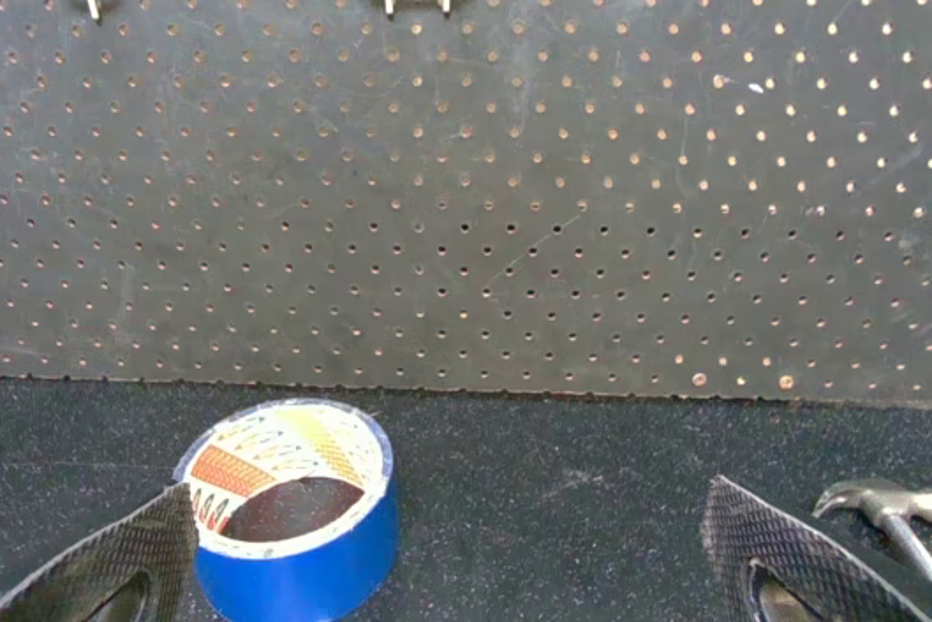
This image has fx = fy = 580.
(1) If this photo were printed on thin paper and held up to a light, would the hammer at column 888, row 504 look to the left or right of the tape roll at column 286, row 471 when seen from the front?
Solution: Right
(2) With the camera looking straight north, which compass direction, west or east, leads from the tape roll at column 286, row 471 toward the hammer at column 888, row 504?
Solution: East
